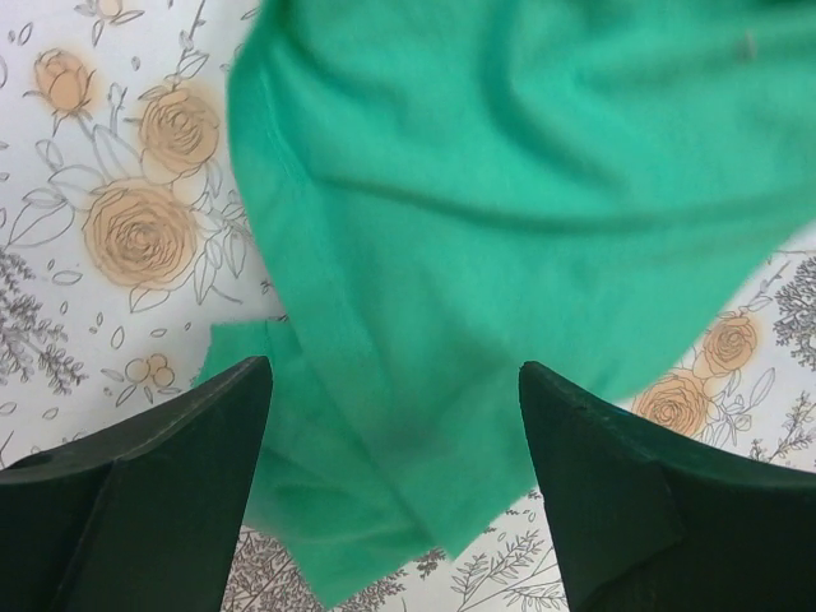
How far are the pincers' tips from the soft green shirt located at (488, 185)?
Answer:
81 millimeters.
